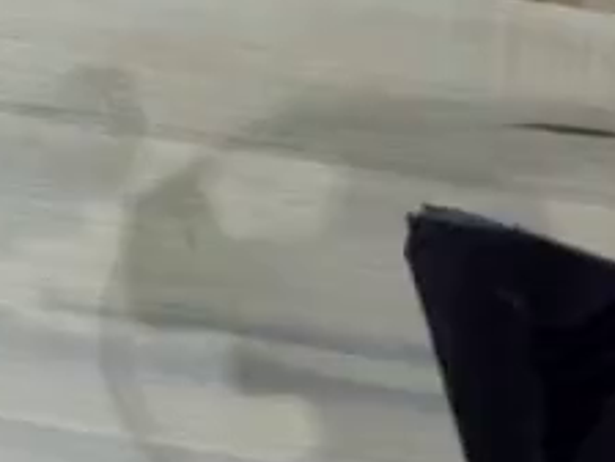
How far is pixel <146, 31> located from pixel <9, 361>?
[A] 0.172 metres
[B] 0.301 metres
[A] 0.172 metres
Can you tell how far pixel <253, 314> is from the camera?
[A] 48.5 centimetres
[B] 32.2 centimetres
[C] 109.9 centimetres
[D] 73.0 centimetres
[A] 48.5 centimetres
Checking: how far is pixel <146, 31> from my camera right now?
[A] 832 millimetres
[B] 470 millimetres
[B] 470 millimetres
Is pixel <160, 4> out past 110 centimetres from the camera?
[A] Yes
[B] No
[B] No
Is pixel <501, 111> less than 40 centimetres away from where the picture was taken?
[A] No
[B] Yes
[A] No
